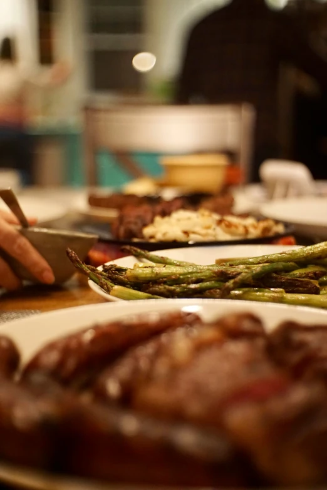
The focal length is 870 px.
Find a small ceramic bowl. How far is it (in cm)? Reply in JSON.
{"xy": [195, 172], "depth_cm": 157.6}
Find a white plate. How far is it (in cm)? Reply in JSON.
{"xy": [199, 258], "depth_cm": 100.4}
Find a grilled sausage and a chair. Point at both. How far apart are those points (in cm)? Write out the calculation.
Grilled sausage: pixel (99, 347), depth ≈ 67.2 cm
Chair: pixel (167, 133), depth ≈ 223.0 cm
Difference in the image plane ≈ 36.9 cm
Depth difference = 223.0 - 67.2 = 155.8 cm
Straight-line distance = √(difference in the image plane² + depth difference²) = √(36.9² + 155.8²) = 160.1 cm
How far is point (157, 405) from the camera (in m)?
0.62
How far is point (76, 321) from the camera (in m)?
0.74
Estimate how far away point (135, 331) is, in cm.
68.4
